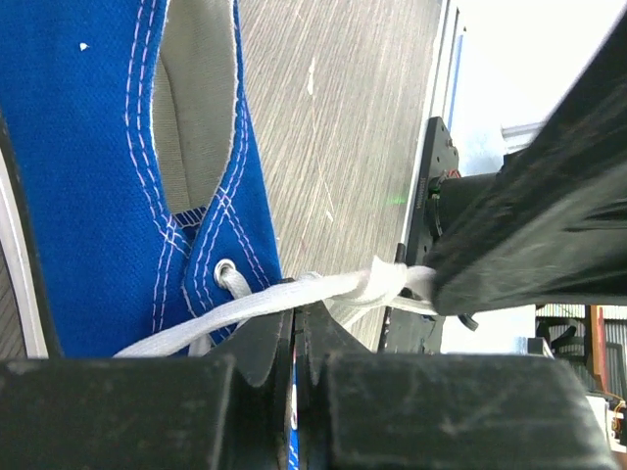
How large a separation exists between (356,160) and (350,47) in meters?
0.086

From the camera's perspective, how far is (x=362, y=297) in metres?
0.117

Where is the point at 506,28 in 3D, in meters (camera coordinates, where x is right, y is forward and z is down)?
(0.254, 0.564, -0.272)

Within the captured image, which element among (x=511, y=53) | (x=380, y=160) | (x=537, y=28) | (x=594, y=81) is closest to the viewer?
(x=594, y=81)

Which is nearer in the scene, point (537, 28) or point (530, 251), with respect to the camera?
point (530, 251)

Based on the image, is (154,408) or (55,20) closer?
(154,408)

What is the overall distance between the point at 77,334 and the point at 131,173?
0.149 feet

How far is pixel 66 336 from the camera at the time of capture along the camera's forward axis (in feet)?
0.362

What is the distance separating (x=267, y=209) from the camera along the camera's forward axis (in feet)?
0.469

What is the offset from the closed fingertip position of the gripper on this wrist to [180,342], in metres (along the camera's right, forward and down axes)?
(-0.024, -0.047, 0.007)

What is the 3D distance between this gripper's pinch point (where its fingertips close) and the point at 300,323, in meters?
0.050

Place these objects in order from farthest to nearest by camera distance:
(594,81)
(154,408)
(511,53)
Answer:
(511,53)
(594,81)
(154,408)

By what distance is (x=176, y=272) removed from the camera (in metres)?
0.117

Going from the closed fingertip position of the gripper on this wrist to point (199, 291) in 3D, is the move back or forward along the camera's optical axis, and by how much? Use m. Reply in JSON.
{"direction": "back", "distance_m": 0.028}

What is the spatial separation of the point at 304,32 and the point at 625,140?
0.227 m

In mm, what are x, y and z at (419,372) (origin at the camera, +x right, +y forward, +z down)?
(8, 33, 11)

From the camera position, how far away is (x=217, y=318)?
104 mm

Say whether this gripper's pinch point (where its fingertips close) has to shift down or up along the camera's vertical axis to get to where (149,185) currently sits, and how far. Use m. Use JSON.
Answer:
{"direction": "up", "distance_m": 0.031}

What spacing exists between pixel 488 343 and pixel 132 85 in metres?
0.548

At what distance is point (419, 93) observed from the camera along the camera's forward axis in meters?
0.425

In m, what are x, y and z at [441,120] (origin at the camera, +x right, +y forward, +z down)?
(0.131, 0.438, -0.117)

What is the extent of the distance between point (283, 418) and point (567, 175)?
7.4 centimetres

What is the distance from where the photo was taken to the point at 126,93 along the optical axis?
10.0 cm

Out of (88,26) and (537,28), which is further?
(537,28)

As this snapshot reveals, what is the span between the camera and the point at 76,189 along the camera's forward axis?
0.103 m

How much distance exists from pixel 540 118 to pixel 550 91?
0.204 ft

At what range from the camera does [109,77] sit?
99mm
